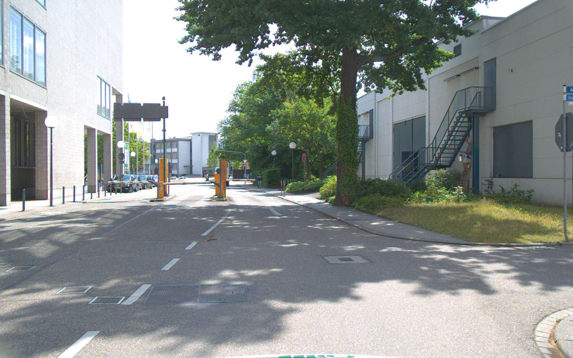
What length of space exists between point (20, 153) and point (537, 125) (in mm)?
30339

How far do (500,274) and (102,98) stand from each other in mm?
38232

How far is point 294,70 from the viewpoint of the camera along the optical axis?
25017 mm

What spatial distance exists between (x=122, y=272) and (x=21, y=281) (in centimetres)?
135

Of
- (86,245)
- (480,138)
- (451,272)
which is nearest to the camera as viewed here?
(451,272)

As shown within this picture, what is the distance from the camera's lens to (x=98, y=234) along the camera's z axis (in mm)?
11601

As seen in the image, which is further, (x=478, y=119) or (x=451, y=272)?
(x=478, y=119)

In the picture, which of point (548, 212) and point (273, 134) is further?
point (273, 134)

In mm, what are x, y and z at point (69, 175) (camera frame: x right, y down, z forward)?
(-14168, -15, 30815)

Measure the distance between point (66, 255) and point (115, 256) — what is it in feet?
2.93

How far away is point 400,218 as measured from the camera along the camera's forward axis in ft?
50.2

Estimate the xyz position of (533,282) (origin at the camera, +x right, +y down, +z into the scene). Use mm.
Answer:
(3410, 1422, 6784)

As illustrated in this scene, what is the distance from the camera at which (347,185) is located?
20866 millimetres

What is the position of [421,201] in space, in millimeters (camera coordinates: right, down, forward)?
(5235, 964, 19373)

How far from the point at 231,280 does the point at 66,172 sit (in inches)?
1056

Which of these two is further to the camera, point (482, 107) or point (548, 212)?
point (482, 107)

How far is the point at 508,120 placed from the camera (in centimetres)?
2127

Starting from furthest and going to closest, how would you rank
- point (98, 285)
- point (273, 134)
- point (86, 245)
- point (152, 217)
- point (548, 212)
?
point (273, 134)
point (152, 217)
point (548, 212)
point (86, 245)
point (98, 285)

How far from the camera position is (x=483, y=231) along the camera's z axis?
1183 cm

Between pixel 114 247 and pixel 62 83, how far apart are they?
23.6m

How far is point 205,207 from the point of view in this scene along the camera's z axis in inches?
803

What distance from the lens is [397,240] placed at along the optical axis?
11.0m

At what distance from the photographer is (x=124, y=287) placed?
6.43 meters
